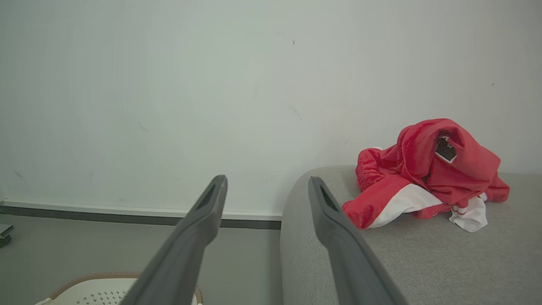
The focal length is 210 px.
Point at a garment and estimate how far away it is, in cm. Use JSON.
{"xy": [416, 181], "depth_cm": 28.4}
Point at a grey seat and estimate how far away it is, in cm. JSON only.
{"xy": [452, 266], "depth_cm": 23.5}
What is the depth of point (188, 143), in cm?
60.7
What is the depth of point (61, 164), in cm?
63.7
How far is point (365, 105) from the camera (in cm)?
55.6
